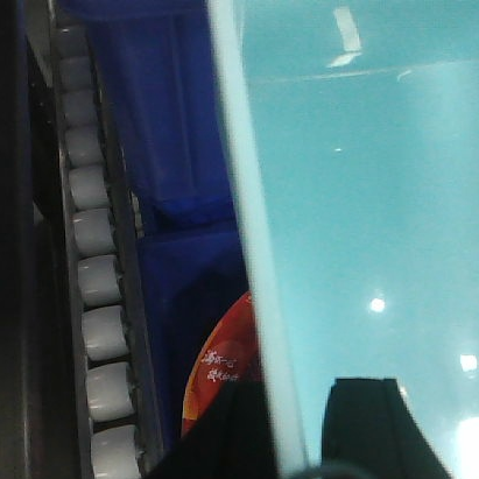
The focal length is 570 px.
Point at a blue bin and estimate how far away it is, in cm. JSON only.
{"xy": [463, 233], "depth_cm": 20.8}
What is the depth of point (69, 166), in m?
0.44
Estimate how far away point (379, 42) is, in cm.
20.5
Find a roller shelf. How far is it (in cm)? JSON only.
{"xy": [101, 281], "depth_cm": 38.1}
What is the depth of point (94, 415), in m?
0.33
